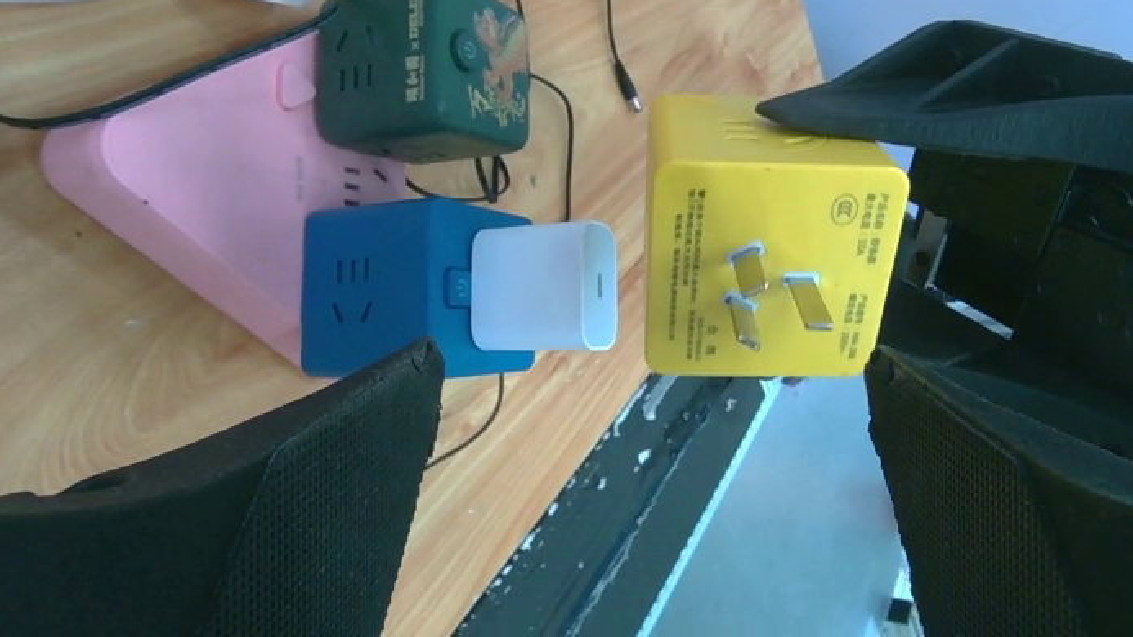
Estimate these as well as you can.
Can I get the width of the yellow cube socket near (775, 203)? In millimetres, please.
58 millimetres.

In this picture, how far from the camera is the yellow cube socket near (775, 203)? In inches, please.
6.3 inches.

